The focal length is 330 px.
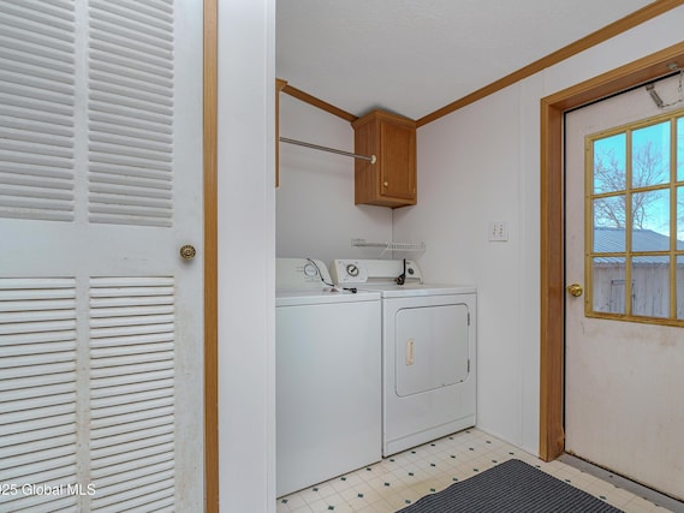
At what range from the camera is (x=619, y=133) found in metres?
1.69

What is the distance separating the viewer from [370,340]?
1.85 meters

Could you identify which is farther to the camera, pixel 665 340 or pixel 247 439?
pixel 665 340

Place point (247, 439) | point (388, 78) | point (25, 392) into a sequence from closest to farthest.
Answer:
point (25, 392)
point (247, 439)
point (388, 78)

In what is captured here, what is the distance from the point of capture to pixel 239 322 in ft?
3.60

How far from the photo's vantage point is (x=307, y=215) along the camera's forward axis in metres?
2.59

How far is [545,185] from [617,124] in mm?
457

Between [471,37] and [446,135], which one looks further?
[446,135]

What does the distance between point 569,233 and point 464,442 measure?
4.75 ft

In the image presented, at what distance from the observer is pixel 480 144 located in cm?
223

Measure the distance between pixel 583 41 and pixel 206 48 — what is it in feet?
6.11

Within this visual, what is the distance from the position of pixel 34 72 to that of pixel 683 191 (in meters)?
2.47

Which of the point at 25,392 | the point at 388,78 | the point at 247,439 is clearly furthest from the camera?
the point at 388,78

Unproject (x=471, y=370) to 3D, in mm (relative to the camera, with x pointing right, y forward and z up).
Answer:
(905, 2235, -792)

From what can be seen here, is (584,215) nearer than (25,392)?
No

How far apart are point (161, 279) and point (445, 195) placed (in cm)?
207

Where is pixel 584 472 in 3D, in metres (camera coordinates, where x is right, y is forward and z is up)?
(1.31, 1.70, -1.16)

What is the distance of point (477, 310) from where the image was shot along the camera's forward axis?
2248 mm

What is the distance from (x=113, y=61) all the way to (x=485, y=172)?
2.04 metres

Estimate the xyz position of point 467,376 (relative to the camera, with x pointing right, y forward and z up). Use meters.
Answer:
(0.86, 2.21, -0.82)

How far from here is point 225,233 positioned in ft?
3.54

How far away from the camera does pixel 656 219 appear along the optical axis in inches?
61.0

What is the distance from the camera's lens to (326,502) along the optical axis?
5.17 ft
